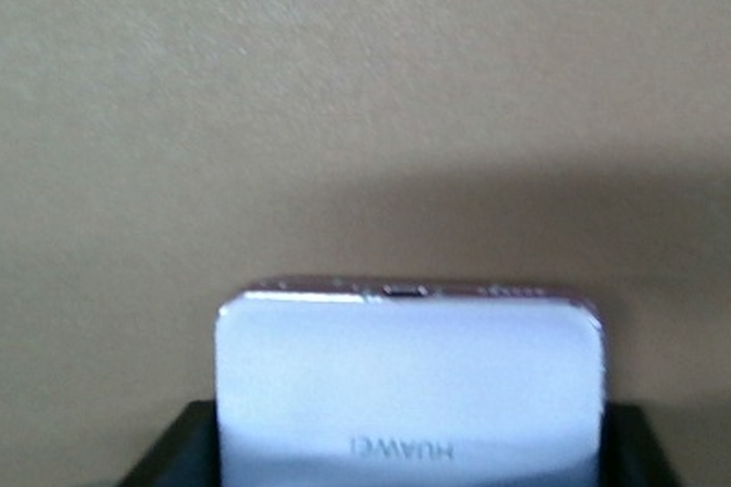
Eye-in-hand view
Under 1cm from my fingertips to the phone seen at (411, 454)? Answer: no
